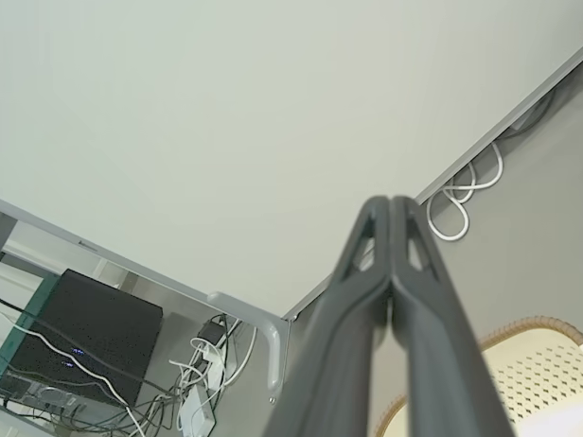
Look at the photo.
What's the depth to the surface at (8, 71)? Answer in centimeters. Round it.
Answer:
About 74cm.
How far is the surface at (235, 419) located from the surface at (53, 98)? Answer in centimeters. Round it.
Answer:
About 84cm.
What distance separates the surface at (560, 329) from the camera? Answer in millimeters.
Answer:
About 383mm.
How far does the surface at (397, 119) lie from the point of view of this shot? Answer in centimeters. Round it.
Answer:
About 73cm.
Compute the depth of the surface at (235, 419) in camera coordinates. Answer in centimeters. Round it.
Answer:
About 121cm.
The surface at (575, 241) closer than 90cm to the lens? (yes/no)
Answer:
Yes.
